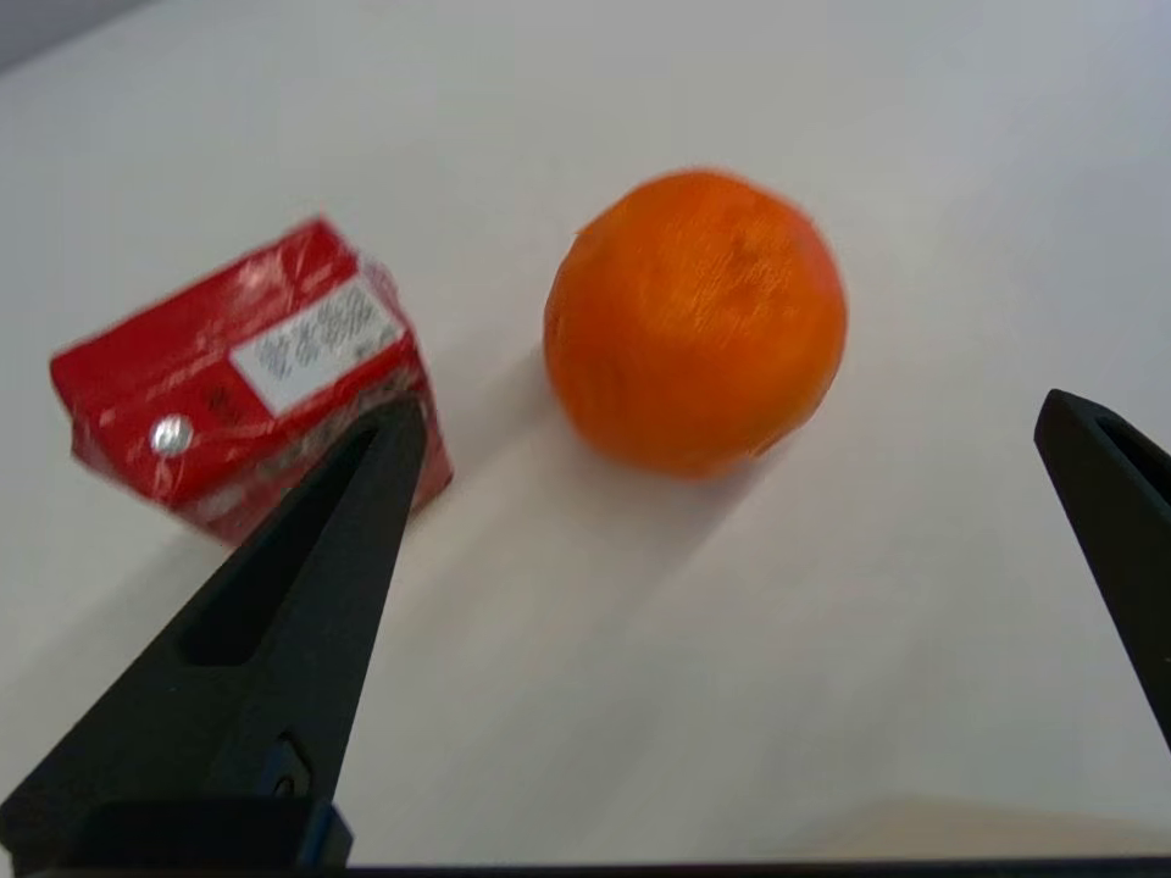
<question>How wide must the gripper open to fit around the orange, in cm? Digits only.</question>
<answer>8</answer>
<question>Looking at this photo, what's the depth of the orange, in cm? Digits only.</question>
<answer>17</answer>
